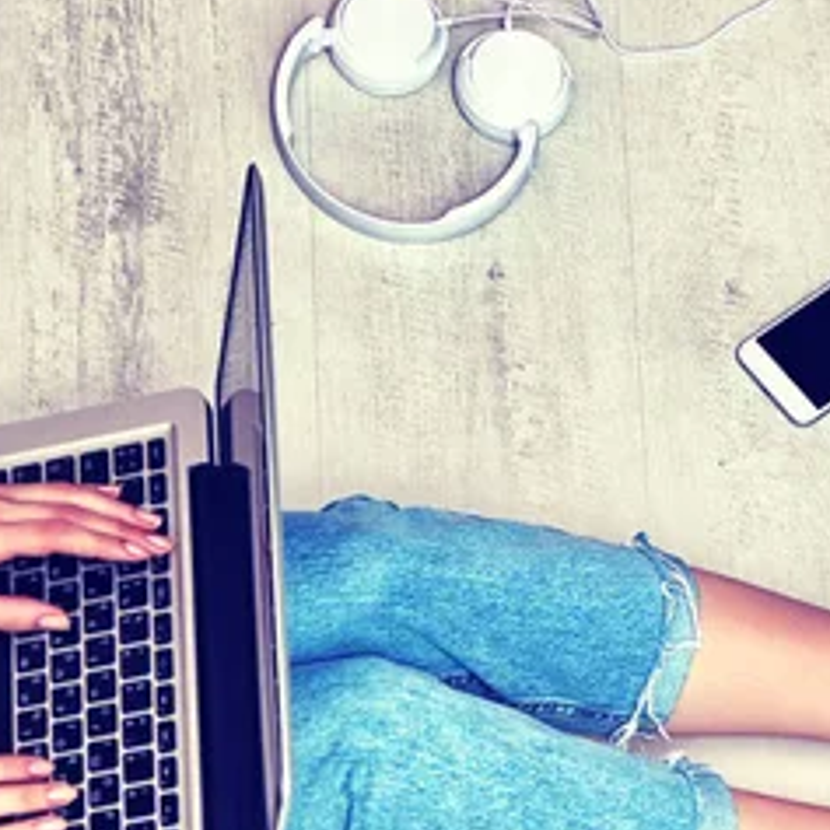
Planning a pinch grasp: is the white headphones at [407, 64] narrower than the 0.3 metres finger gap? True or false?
true
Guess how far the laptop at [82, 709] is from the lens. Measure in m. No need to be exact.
1.7
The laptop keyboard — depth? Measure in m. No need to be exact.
1.7
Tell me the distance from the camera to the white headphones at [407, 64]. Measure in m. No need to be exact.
2.0
